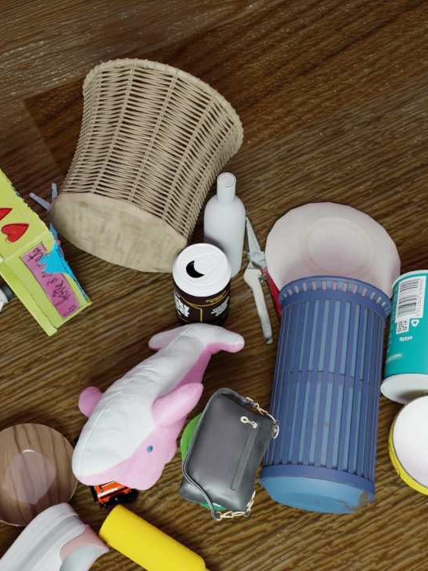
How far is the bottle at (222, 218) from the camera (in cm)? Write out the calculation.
Endpoints: (231, 173), (231, 276)
Physical size ≈ 13.2 cm
Apparent size = 276 - 173 = 103 px
Focal length ≈ 730 px
Distance from the camera = focal length × physical size / apparent size = 730 × 13.2 / 103 = 93.6 cm
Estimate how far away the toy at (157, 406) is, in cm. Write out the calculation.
Endpoints: (194, 323), (90, 485)
Physical size ≈ 22.5 cm
Apparent size = √((194 - 90)² + (485 - 323)²) = 193 px
Distance from the camera = focal length × physical size / apparent size = 730 × 22.5 / 193 = 85.1 cm
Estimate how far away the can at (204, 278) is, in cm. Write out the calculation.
Endpoints: (203, 242), (203, 323)
Physical size ≈ 10.2 cm
Apparent size = 323 - 242 = 81 px
Distance from the camera = focal length × physical size / apparent size = 730 × 10.2 / 81 = 91.9 cm
